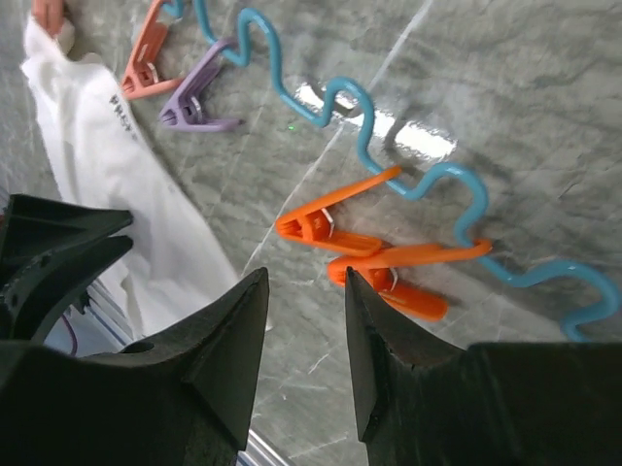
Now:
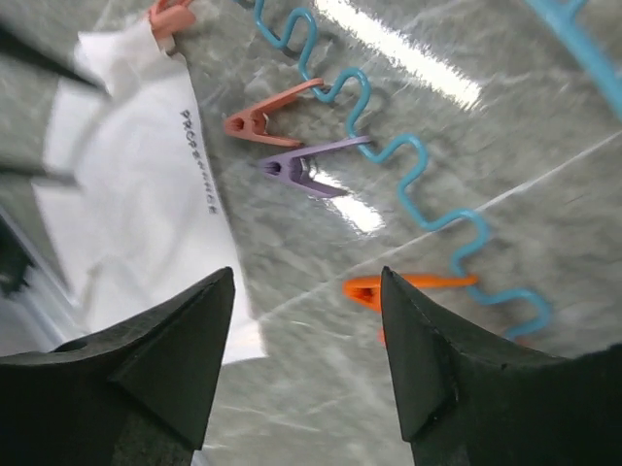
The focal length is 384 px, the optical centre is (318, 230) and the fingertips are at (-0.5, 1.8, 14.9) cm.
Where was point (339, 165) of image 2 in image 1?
[230, 88]
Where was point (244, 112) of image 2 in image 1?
[128, 67]
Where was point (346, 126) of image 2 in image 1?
[203, 36]
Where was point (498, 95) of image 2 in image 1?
out of view
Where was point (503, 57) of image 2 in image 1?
out of view
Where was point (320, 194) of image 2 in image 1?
[224, 129]
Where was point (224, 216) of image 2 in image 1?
[178, 188]
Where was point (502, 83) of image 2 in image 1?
out of view
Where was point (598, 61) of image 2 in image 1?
out of view
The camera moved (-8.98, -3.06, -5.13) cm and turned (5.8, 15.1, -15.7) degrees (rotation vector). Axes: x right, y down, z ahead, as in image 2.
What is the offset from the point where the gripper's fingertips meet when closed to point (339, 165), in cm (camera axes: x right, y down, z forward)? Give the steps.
Same point in image 1: (230, 88)
Lens distortion: small
Without the rotation = (230, 88) rotated by (-5.8, -15.1, 15.7) degrees = (161, 87)
Shift in x = 161 - 339 = -178 px
Pixels from centre = 161 - 318 = -157 px
Depth = (focal length * move right - pixels from centre * move ahead) / shift = (384 * (-8.98) - (-157) * (-5.13)) / (-178) = (-3448.32 - 805.41) / (-178) = -4253.73 / (-178) = 23.9 cm
Right of the camera = (x - centre x) * depth / focal length = (339 - 318) * 23.9 / 384 = 1.3 cm
Down from the camera = (y - centre y) * depth / focal length = (165 - 230) * 23.9 / 384 = -4.0 cm
Offset = (right, down, depth) - fingertips = (1.3, -4.0, 23.9) - (-0.5, 1.8, 14.9) = (1.8, -5.8, 9.0) cm
Between the fingers? no
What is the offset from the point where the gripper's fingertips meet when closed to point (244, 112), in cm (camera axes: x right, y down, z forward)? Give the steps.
Same point in image 1: (128, 67)
Lens distortion: small
Without the rotation = (128, 67) rotated by (-5.8, -15.1, 15.7) degrees = (52, 24)
Shift in x = 52 - 244 = -192 px
Pixels from centre = 52 - 318 = -266 px
Depth = (focal length * move right - pixels from centre * move ahead) / shift = (384 * (-8.98) - (-266) * (-5.13)) / (-192) = (-3448.32 - 1364.58) / (-192) = -4812.9 / (-192) = 25.1 cm
Right of the camera = (x - centre x) * depth / focal length = (244 - 318) * 25.1 / 384 = -4.8 cm
Down from the camera = (y - centre y) * depth / focal length = (112 - 230) * 25.1 / 384 = -7.7 cm
Offset = (right, down, depth) - fingertips = (-4.8, -7.7, 25.1) - (-0.5, 1.8, 14.9) = (-4.3, -9.5, 10.2) cm
Between the fingers? no
